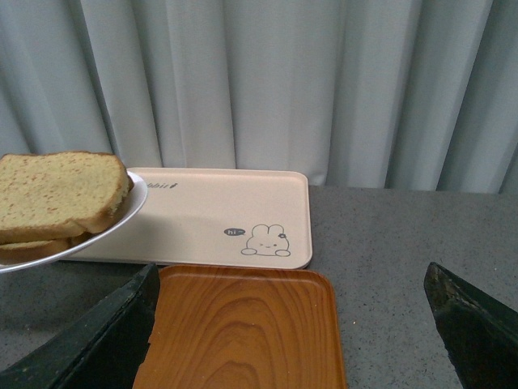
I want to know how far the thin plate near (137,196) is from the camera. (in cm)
Estimated at 36.4 cm.

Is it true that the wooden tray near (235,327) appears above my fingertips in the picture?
No.

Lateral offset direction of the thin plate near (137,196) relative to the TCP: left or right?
Confirmed: left.

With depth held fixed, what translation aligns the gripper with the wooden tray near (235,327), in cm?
Slide 3.5 cm left and 22.7 cm down.

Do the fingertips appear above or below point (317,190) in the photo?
The fingertips appear below point (317,190) in the photo.

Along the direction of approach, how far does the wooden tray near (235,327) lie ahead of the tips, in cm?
Still 15.6 cm.

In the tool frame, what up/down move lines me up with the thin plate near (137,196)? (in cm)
Shift 11.1 cm down.

